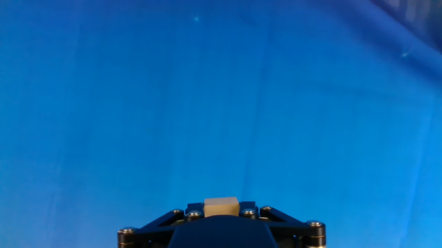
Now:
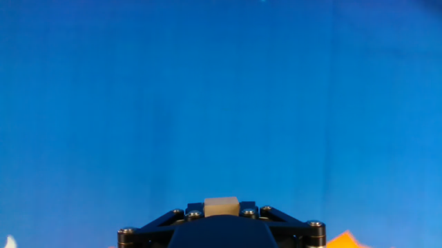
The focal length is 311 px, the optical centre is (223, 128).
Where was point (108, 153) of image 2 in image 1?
[19, 161]
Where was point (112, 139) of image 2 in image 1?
[25, 147]
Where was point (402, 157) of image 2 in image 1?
[322, 198]
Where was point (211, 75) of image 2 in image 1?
[137, 93]
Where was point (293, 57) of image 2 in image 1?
[224, 85]
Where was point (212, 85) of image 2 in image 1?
[137, 104]
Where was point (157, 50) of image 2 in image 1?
[83, 61]
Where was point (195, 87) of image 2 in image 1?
[118, 103]
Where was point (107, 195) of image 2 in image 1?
[13, 204]
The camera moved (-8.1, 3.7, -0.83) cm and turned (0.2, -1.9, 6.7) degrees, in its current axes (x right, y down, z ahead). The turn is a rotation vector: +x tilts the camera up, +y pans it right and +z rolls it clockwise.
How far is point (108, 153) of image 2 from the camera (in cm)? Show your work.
Match in image 1: (19, 161)
Lens distortion: small
Corrected for the turn = (19, 161) rotated by (-0.2, 1.9, -6.7) degrees = (38, 184)
Shift in x = 38 - 108 = -70 px
Pixels from centre = 38 - 223 = -185 px
Depth = (focal length · move right - pixels from centre · move ahead) / shift = (311 · (-8.1) - (-185) · (-0.83)) / (-70) = (-2519.1 - 153.55) / (-70) = -2672.65 / (-70) = 38.2 cm
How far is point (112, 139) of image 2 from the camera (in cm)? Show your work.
Match in image 1: (25, 147)
Lens distortion: small
Corrected for the turn = (25, 147) rotated by (-0.2, 1.9, -6.7) degrees = (43, 170)
Shift in x = 43 - 112 = -69 px
Pixels from centre = 43 - 223 = -180 px
Depth = (focal length · move right - pixels from centre · move ahead) / shift = (311 · (-8.1) - (-180) · (-0.83)) / (-69) = (-2519.1 - 149.4) / (-69) = -2668.5 / (-69) = 38.7 cm
